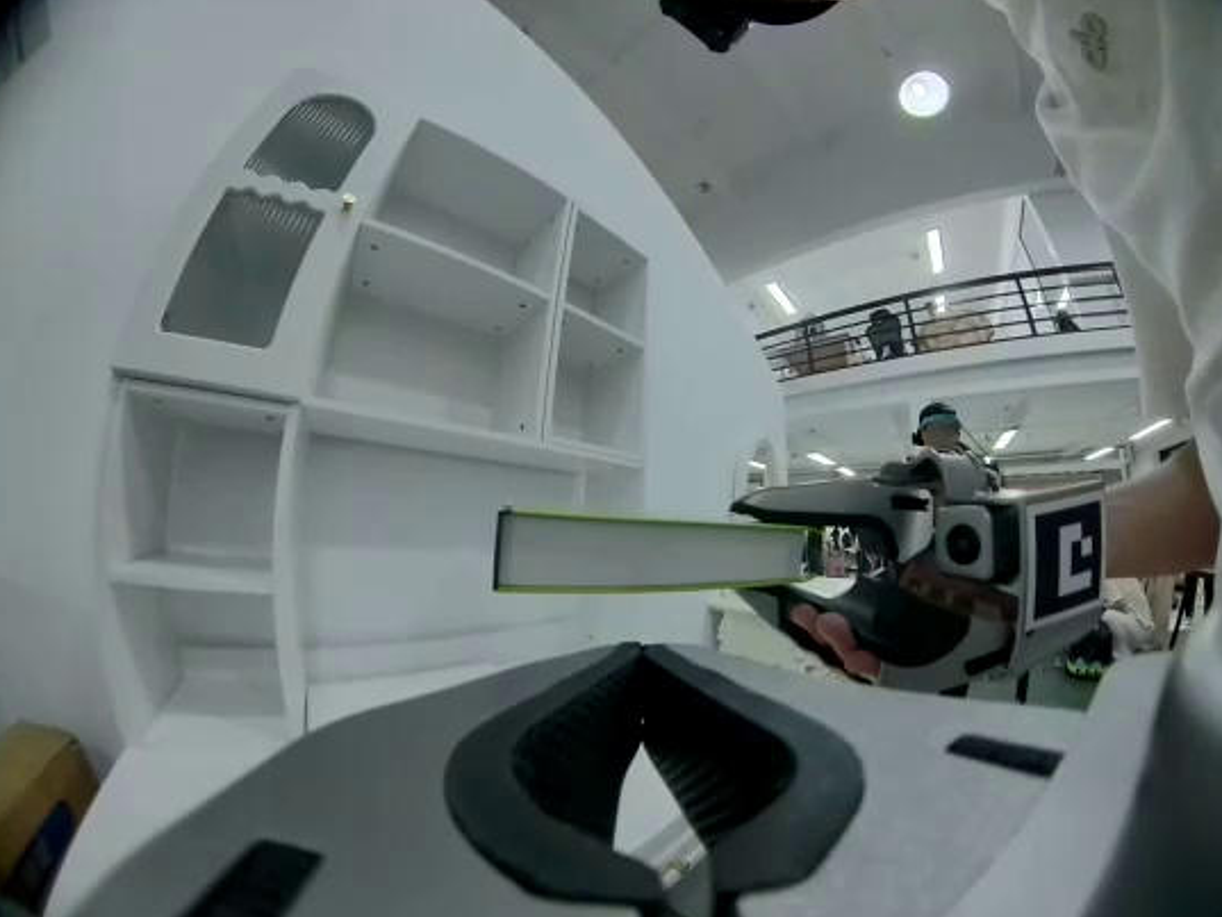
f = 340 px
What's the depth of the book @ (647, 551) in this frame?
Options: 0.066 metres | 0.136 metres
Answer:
0.136 metres
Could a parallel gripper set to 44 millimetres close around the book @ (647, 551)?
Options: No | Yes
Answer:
Yes
